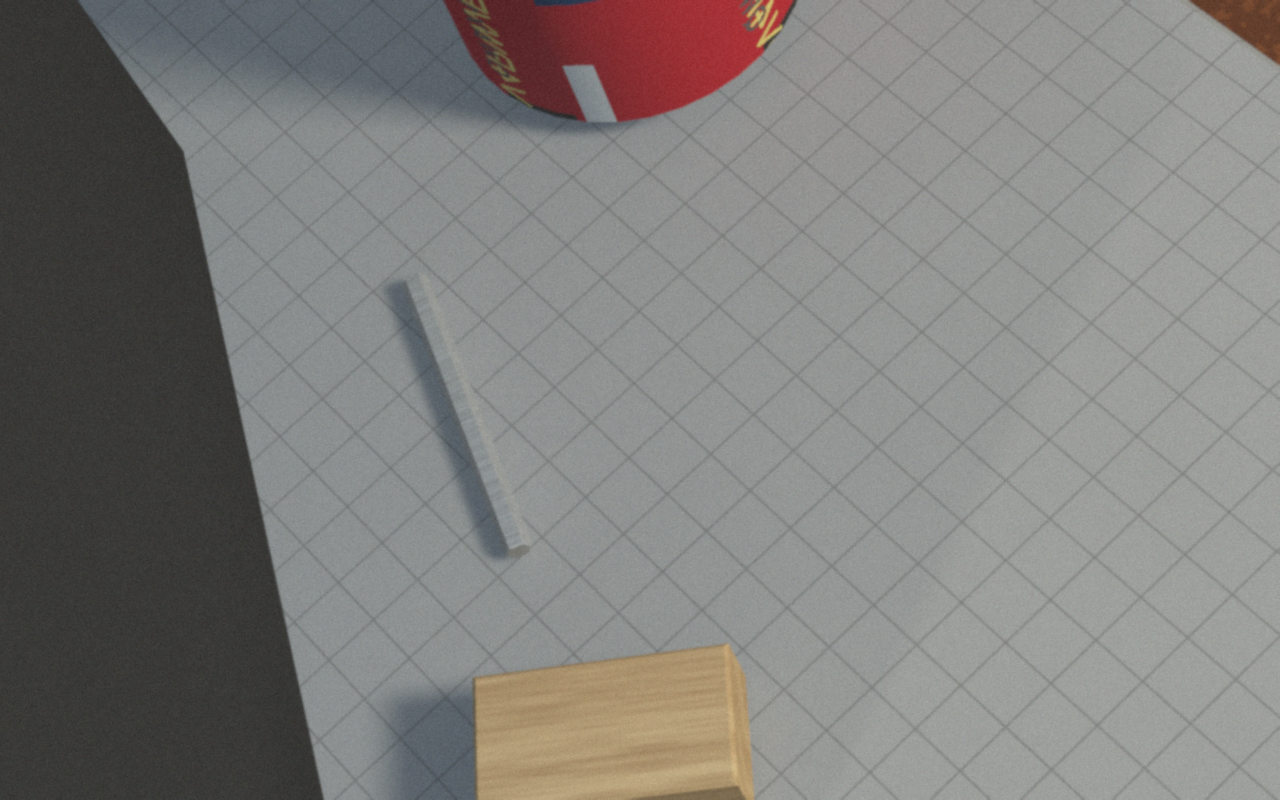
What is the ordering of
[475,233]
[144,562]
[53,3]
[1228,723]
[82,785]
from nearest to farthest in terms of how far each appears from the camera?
[82,785]
[144,562]
[1228,723]
[53,3]
[475,233]

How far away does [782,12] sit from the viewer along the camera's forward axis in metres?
0.507

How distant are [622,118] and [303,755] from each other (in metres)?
0.134

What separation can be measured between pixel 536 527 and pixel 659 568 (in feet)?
0.080

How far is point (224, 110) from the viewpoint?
53.8 cm

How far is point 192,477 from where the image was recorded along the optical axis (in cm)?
45.3

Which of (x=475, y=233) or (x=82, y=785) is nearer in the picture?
(x=82, y=785)

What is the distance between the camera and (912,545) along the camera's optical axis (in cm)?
46.3

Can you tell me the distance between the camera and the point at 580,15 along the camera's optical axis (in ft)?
1.568

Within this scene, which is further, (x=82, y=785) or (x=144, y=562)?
(x=144, y=562)

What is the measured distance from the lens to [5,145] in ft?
1.346

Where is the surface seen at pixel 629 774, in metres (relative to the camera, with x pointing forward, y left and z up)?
(0.438, 0.002, -0.061)

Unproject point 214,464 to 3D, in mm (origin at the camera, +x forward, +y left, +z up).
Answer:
(471, 74, -11)

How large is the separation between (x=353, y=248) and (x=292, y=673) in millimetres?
88

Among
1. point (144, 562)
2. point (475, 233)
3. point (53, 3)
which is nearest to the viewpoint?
point (144, 562)

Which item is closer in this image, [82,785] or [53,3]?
[82,785]

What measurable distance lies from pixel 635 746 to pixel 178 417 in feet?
0.314

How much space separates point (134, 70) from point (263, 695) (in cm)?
15.7

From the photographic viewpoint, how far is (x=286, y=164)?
52.9 centimetres

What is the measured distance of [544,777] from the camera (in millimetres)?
441

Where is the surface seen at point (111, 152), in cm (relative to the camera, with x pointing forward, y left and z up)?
(47.6, 9.3, 4.4)

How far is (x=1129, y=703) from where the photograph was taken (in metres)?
0.441

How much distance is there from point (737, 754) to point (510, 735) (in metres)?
0.038
